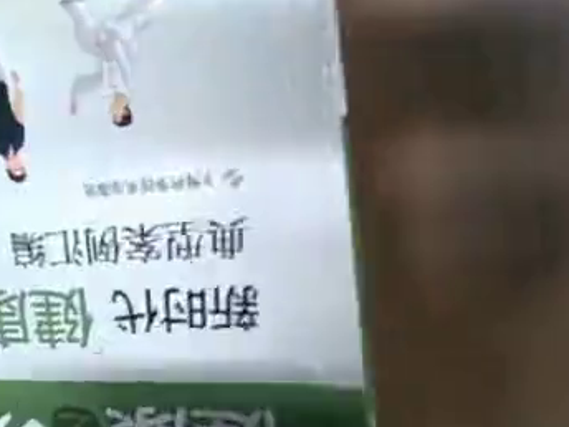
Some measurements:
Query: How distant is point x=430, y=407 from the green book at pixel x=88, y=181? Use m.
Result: It's about 0.122 meters.
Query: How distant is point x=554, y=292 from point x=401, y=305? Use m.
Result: It's about 0.042 meters.
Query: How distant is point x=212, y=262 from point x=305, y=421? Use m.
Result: It's about 0.049 meters.
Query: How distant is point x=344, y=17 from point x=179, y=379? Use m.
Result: It's about 0.105 meters.
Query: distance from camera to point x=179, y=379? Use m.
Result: It's 0.170 meters away.
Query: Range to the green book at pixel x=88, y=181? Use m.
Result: 0.160 meters from the camera.
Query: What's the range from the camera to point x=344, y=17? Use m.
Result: Close to 0.169 meters.
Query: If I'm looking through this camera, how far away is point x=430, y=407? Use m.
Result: The depth is 0.196 meters.
